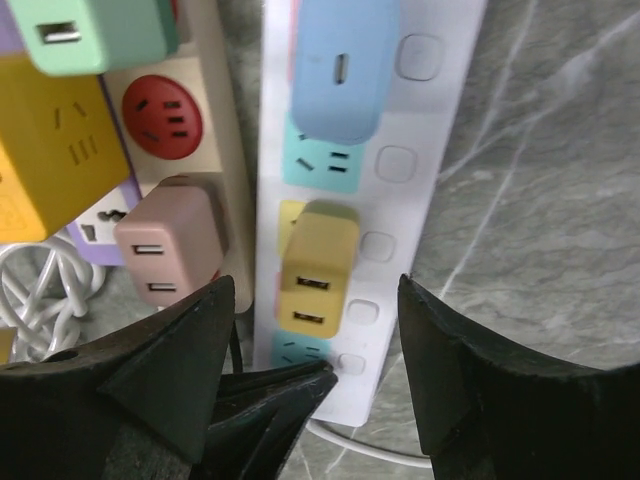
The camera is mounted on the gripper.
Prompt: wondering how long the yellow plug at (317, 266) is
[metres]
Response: ~0.057 m

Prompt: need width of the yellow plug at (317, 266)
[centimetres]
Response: ~2.5 cm

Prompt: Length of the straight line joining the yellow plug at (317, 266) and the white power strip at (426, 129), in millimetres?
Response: ~70 mm

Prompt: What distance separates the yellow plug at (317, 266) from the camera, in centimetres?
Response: ~14.4 cm

